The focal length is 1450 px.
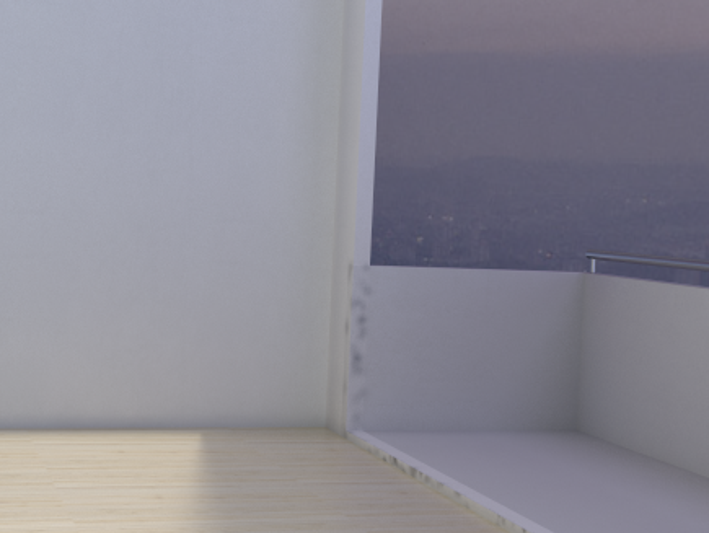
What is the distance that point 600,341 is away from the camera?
656 centimetres

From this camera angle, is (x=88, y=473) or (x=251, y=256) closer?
(x=88, y=473)

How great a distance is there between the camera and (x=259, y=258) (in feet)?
21.7

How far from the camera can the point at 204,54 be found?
21.3 ft

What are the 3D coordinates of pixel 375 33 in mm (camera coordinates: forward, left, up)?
(6371, -94, 1020)

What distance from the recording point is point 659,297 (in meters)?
6.07

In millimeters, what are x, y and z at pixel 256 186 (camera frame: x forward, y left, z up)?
(6584, 443, 361)

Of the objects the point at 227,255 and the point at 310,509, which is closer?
the point at 310,509

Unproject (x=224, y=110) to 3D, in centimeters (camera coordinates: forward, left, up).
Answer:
(652, 58, 70)

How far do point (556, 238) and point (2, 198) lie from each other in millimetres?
4370

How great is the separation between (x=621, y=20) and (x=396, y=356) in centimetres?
377

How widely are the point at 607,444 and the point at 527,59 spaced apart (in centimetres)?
394

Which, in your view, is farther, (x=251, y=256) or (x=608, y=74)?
(x=608, y=74)

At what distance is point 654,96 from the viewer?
9.19 meters

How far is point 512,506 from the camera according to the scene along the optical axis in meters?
4.93

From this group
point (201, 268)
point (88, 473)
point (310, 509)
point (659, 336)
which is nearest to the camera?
point (310, 509)

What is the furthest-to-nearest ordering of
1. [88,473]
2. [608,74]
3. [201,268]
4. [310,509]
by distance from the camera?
[608,74] > [201,268] > [88,473] > [310,509]

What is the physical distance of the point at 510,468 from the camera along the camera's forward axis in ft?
18.6

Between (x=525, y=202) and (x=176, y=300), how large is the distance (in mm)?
3769

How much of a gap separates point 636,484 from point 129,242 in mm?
2474

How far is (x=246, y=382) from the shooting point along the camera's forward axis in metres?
6.62

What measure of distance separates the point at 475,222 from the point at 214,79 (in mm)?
3725

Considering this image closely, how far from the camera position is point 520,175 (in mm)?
9698
